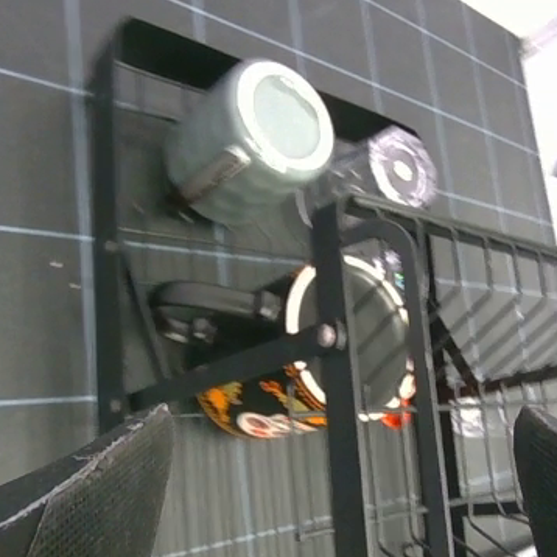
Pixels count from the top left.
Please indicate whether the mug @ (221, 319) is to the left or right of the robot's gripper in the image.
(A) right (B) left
B
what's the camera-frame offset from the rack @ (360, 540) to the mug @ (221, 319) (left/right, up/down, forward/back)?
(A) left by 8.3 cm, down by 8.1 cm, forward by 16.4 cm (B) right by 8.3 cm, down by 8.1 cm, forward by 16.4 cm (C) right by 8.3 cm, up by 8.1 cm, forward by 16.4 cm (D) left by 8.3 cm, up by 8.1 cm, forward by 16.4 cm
D
